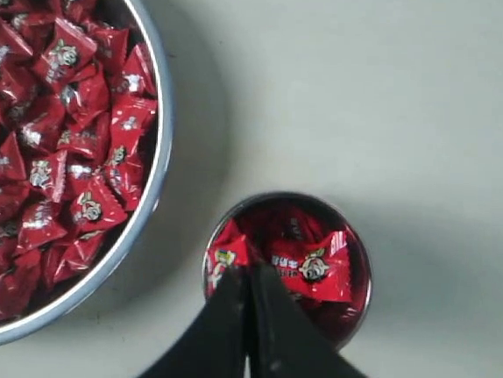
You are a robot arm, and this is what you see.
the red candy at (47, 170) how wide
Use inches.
0.8 inches
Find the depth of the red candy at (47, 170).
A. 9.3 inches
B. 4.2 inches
A
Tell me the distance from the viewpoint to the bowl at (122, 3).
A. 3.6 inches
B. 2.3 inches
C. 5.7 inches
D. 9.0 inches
D
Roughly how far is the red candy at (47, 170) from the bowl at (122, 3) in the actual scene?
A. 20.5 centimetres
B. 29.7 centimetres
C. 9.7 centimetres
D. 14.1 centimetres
C
